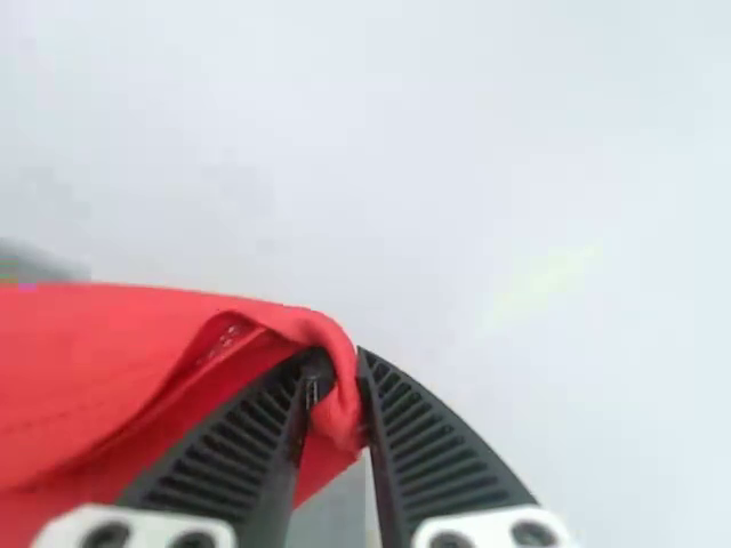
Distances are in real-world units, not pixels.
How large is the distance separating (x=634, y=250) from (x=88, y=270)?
54.6 centimetres

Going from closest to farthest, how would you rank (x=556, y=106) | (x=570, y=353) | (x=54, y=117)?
1. (x=54, y=117)
2. (x=556, y=106)
3. (x=570, y=353)

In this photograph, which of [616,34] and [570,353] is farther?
[570,353]

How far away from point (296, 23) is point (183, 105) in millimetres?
120

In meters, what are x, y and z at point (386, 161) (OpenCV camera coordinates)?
(0.009, -0.108, 0.491)

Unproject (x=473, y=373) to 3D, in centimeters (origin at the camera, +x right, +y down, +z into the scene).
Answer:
(11.3, 11.6, 60.2)

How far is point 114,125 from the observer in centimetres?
44.8

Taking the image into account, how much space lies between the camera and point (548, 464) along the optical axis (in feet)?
1.72

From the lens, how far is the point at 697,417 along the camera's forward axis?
54.7 cm

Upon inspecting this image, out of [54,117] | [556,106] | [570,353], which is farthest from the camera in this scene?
[570,353]

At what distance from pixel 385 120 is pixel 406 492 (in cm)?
42.8

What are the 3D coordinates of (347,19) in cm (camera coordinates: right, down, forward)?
(-2.5, -21.9, 44.3)

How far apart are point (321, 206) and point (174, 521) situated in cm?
44.7

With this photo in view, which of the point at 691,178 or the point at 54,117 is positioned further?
the point at 691,178

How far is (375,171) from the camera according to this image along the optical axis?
49.5 centimetres

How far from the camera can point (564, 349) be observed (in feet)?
1.81

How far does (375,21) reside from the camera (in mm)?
446

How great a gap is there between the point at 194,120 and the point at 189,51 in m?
0.06

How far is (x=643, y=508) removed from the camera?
561 millimetres

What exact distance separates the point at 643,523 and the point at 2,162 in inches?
28.78

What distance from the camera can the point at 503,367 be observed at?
578mm

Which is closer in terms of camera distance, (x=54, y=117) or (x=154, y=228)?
(x=54, y=117)

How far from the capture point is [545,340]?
0.56m
